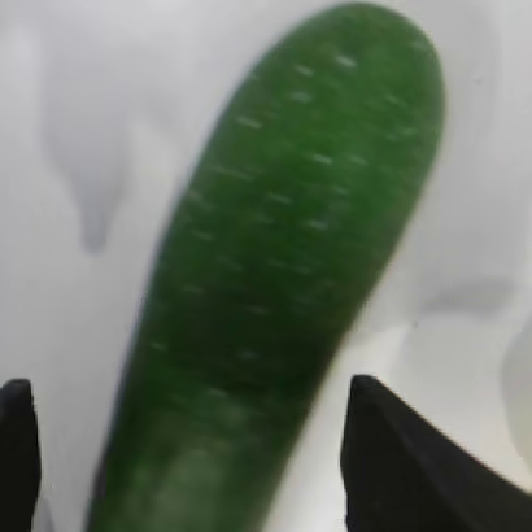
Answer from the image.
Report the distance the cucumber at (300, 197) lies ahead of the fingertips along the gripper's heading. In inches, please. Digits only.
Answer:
0.3
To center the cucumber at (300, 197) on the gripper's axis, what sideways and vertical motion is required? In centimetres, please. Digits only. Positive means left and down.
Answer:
-2.0, -4.2
